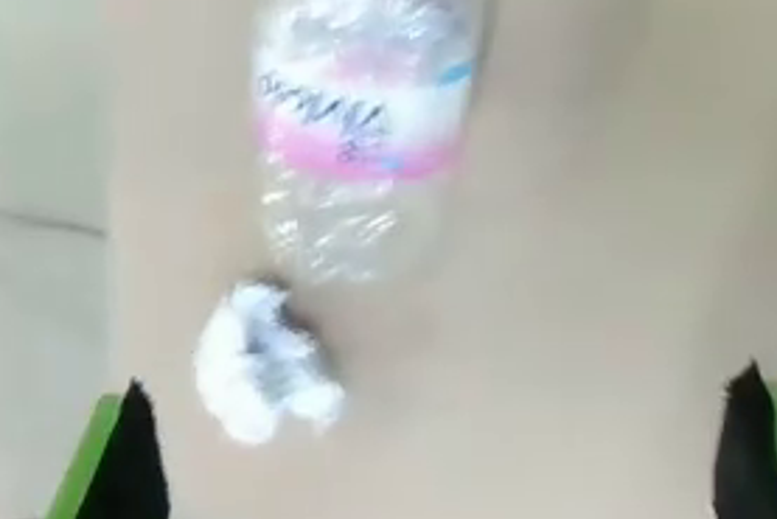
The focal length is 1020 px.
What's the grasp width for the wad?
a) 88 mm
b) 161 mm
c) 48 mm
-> c
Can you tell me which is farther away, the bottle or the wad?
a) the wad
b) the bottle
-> a
